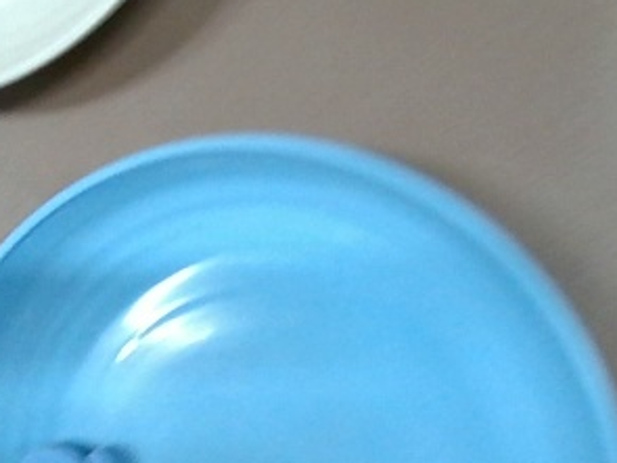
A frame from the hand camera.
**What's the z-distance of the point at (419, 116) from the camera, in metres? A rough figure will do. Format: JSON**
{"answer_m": 0.23}

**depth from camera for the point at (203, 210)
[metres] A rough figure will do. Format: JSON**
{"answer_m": 0.23}

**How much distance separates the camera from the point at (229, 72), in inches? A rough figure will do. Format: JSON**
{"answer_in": 10}

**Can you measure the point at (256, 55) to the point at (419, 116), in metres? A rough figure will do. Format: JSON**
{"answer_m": 0.05}

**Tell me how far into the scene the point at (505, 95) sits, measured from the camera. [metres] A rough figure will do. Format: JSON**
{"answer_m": 0.23}

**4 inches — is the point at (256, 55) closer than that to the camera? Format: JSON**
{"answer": false}

